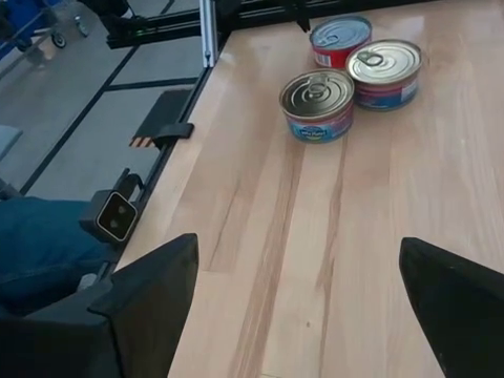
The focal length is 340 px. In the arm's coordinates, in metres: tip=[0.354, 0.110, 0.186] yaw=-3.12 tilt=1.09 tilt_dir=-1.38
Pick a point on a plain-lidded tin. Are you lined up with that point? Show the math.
Plain-lidded tin: at (317, 95)
Where the gripper would land if lowered vertically: (361, 375)
Offset right in the picture ~ 0.000 m
Offset up in the picture ~ 0.276 m
Picture right, in the arm's axes = (cos(yaw), sin(yaw)) = (cos(-3.12), sin(-3.12)) = (-1.000, -0.022)
Picture up, in the arm's axes = (-sin(yaw), cos(yaw)) = (0.022, -1.000)
Move = offset right * picture right + offset up * picture up = 0.000 * (-1.000, -0.022) + 0.276 * (0.022, -1.000) = (0.006, -0.276) m
New position = tip + move = (0.354, 0.110) + (0.006, -0.276) = (0.360, -0.166) m
Length of the move = sqrt(0.006**2 + (-0.276)**2) = 0.276 m
Lined up (within 0.02 m)? 0.276 >= 0.02, so no
